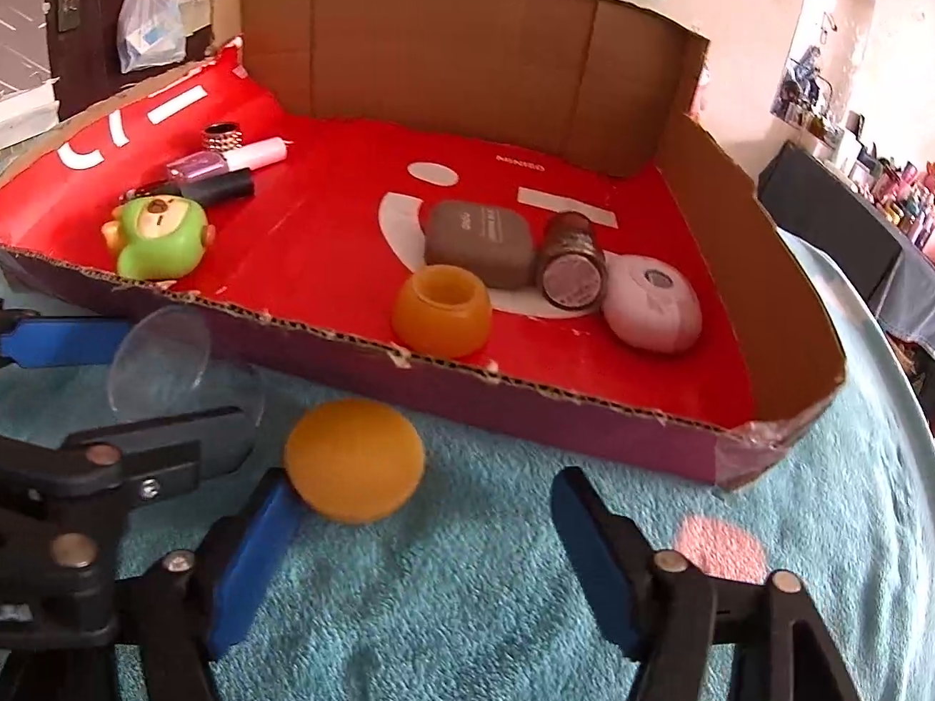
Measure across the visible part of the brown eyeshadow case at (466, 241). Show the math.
Physical size: about 4.8 cm
Edges: (424, 235), (535, 253)
Apparent size = sqrt((535 - 424)^2 + (253 - 235)^2) = 112 px
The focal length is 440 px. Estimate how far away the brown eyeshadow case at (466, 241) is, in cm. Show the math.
Depth = focal length * physical size / apparent size = 440 * 4.8 / 112 = 18.9 cm
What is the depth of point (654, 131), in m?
0.26
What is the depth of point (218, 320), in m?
0.11
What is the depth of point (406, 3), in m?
0.24
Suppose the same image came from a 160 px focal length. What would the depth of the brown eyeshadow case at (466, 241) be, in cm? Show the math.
Depth = focal length * physical size / apparent size = 160 * 4.8 / 112 = 6.9 cm
